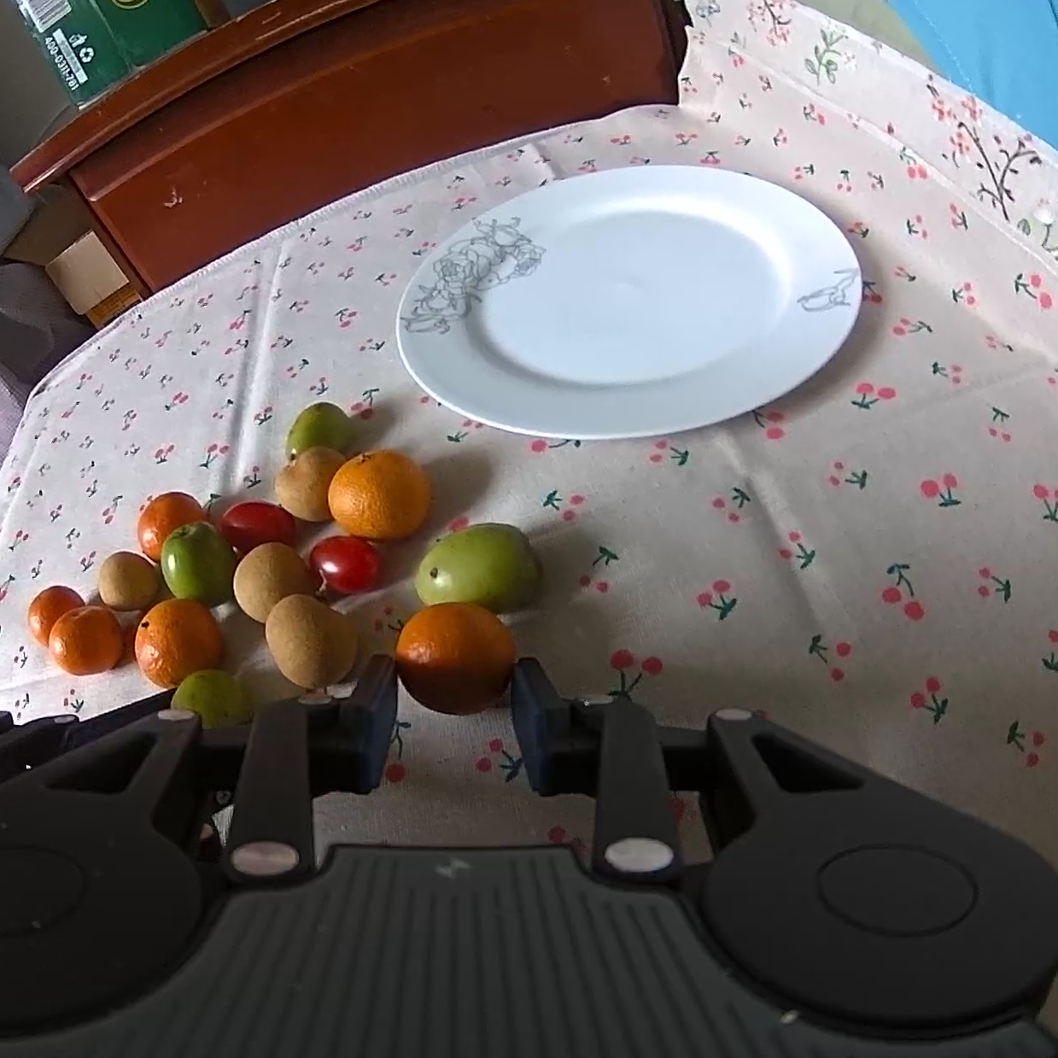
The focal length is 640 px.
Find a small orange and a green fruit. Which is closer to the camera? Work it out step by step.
Small orange: pixel (457, 655), depth ≈ 13.7 cm
Green fruit: pixel (490, 566), depth ≈ 17.5 cm
Compare the depths: 13.7 < 17.5
Answer: small orange
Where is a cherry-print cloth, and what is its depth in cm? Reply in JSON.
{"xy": [897, 558], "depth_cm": 14.9}
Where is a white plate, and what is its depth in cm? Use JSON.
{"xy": [628, 301], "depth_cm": 25.0}
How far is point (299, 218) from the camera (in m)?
0.41
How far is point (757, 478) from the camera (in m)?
0.18
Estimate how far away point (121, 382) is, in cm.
38.6
